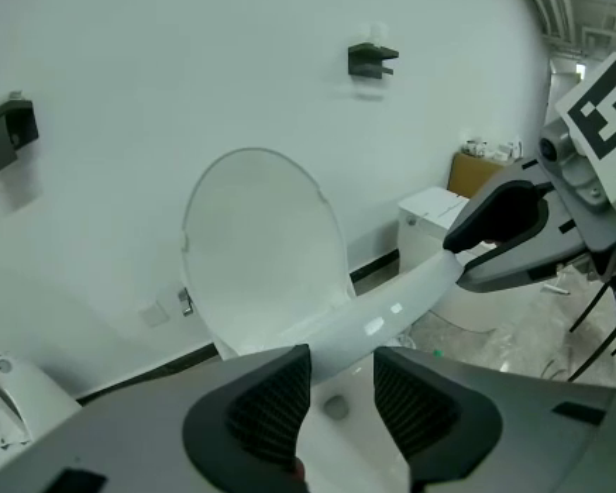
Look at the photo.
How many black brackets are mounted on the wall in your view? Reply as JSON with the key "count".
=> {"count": 2}
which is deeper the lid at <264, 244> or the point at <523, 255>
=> The lid at <264, 244>
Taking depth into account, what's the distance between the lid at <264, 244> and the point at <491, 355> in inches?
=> ~41.1 inches
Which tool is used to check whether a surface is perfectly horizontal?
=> a spirit level
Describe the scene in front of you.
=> A white toilet stands against a pale wall with its lid up, and a second gripper on the right is holding the edge of a raised white piece that looks like the toilet seat. My own dark gripper fingers are at the bottom of the view. Other white fixtures, a cardboard box and some clear plastic sheeting are around it.
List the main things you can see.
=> toilet, wall brackets, grippers, cardboard box, plastic sheeting, wall
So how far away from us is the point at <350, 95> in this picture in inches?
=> ~26.3 inches
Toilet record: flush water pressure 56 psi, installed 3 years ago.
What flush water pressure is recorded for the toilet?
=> 56 psi
